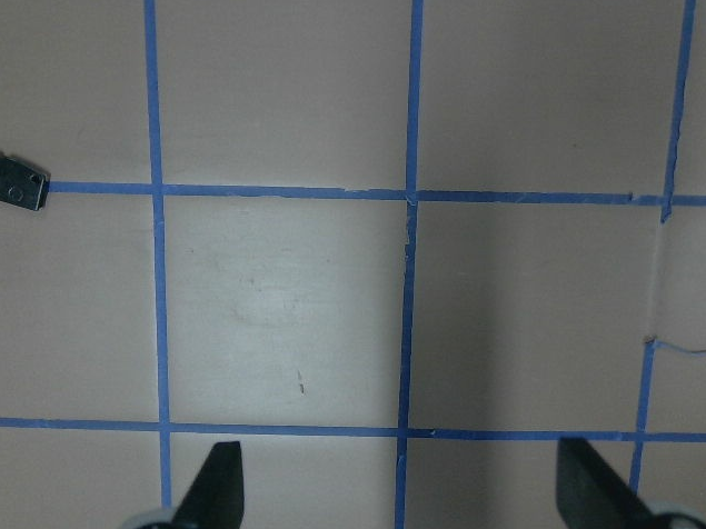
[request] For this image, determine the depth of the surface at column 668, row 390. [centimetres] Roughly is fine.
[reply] Looks like 51 cm.
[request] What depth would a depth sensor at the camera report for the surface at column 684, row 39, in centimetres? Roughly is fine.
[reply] Somewhere near 46 cm.
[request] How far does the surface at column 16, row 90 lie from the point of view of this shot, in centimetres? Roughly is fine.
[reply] Depth: 47 cm.
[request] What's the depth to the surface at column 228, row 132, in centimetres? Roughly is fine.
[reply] Maybe 48 cm.
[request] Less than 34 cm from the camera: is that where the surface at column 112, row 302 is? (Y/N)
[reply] N
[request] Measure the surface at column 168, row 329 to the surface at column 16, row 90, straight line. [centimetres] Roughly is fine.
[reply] About 26 cm apart.
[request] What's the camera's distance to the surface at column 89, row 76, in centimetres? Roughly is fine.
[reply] It's 47 cm away.
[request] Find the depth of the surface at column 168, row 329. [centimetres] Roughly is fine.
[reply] Looks like 51 cm.
